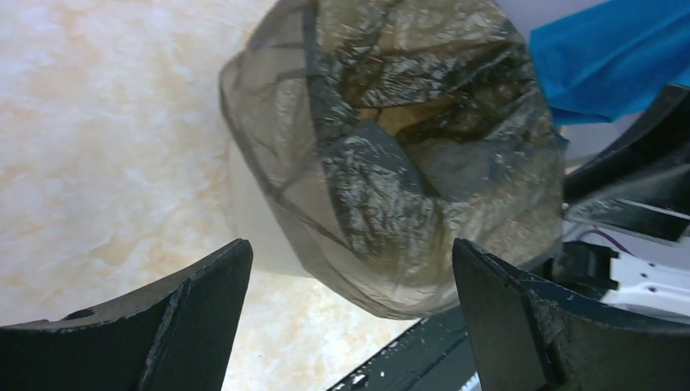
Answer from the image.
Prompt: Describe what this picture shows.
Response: A view from above of a light-coloured bin with a dark, see-through plastic liner on a pale marbled floor, with black gripper fingers at the bottom edge and a bright blue item at the upper right.

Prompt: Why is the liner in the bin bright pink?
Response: The liner isn't pink; it is a see-through dark grey or black.

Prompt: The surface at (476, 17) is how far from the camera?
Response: I'd say 26.4 cm.

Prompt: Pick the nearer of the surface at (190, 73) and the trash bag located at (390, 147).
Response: Should be the trash bag located at (390, 147).

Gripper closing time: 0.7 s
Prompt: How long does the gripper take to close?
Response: The gripper takes 0.7 seconds to close.

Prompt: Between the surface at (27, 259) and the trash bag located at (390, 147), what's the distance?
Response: 34.3 cm

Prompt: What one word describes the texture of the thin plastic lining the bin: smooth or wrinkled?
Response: Wrinkled

